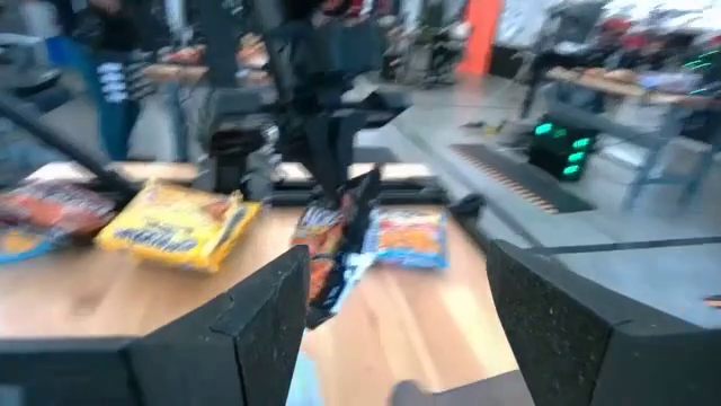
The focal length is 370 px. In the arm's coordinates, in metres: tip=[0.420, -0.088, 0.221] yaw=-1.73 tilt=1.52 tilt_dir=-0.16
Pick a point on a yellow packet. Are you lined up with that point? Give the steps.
Yellow packet: at (181, 224)
Where the gripper would land if it went straight down: below the picture
Error right in the picture ≈ -0.200 m
Error up in the picture ≈ 0.281 m
Picture right, in the arm's axes = (cos(yaw), sin(yaw)) = (cos(-1.73), sin(-1.73)) = (-0.159, -0.987)
Picture up, in the arm's axes = (-sin(yaw), cos(yaw)) = (0.987, -0.159)
Move = error right × picture right + error up × picture up = -0.200 × (-0.159, -0.987) + 0.281 × (0.987, -0.159) = (0.309, 0.153) m
New position = tip + move = (0.420, -0.088) + (0.309, 0.153) = (0.729, 0.065) m
Distance to move = √(0.309² + 0.153²) = 0.345 m
Lined up (within 0.02 m)? 0.345 ≥ 0.02, so no
